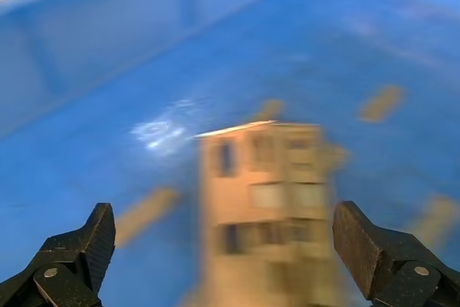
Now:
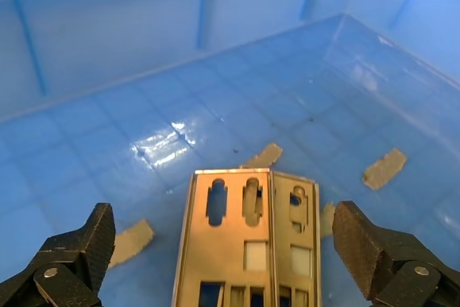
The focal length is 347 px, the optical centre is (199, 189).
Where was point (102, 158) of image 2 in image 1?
[118, 142]
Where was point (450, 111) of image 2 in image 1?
[447, 42]
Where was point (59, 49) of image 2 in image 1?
[63, 49]
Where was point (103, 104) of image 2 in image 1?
[111, 94]
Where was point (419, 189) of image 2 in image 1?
[423, 121]
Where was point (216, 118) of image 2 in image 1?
[217, 88]
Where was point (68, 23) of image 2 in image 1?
[67, 23]
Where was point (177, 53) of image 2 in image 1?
[171, 34]
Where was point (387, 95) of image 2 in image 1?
[381, 38]
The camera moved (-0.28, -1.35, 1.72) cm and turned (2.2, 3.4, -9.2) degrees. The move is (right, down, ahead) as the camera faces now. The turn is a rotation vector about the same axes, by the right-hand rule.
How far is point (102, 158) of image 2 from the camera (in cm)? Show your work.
Same point in image 1: (118, 142)
Lens distortion: small
Without the rotation = (118, 142) rotated by (-2.2, -3.4, 9.2) degrees = (104, 141)
Shift in y = 141 − 158 = -17 px
Pixels from centre = 141 − 189 = -48 px
Depth = (focal length × move down − pixels from centre × move ahead) / shift = (347 × (-1.35) − (-48) × 1.72) / (-17) = (-468.45 − (-82.56)) / (-17) = -385.89 / (-17) = 22.7 cm
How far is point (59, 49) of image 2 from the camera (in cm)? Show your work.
Same point in image 1: (63, 49)
Lens distortion: small
Without the rotation = (63, 49) rotated by (-2.2, -3.4, 9.2) degrees = (65, 40)
Shift in y = 40 − 49 = -9 px, too small to triangulate
Depth ≈ 22.4 cm
